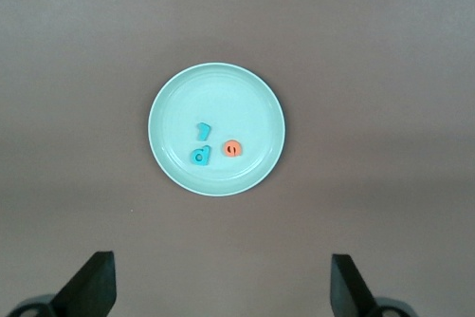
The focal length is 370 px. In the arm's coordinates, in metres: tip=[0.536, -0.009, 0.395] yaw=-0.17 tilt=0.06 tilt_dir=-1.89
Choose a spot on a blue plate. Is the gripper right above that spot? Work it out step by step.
Blue plate: pixel (222, 96)
Where the gripper would land: (243, 122)
Error right in the picture: about -0.030 m
Error up in the picture: about 0.040 m
Picture right, in the arm's axes = (cos(yaw), sin(yaw)) = (cos(-0.17), sin(-0.17)) = (0.986, -0.169)
Picture up, in the arm's axes = (-sin(yaw), cos(yaw)) = (0.169, 0.986)
Move = error right * picture right + error up * picture up = -0.030 * (0.986, -0.169) + 0.040 * (0.169, 0.986) = (-0.023, 0.045) m
New position = tip + move = (0.536, -0.009) + (-0.023, 0.045) = (0.513, 0.036) m
Distance to move = sqrt((-0.023)^2 + 0.045^2) = 0.051 m
Lined up (within 0.02 m)? 0.051 >= 0.02, so no
